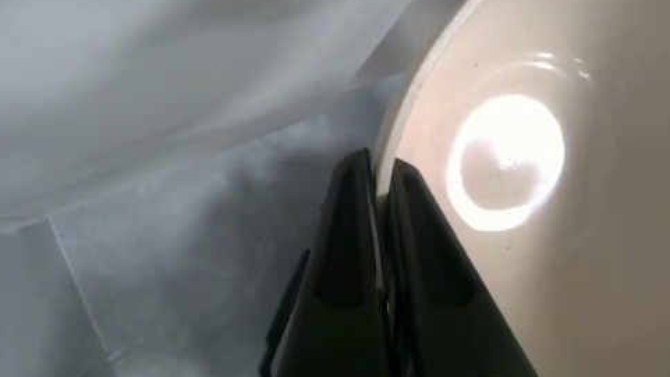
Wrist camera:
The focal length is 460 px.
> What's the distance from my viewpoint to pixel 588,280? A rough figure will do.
Roughly 171 millimeters.
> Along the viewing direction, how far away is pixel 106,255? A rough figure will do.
Around 663 millimeters.
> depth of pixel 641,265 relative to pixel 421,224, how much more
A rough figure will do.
Around 71 millimeters, I think.
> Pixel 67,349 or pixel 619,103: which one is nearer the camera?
Pixel 619,103 sits closer.
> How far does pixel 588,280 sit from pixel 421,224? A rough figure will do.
Approximately 114 millimeters.
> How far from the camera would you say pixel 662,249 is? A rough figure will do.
The depth is 163 millimeters.
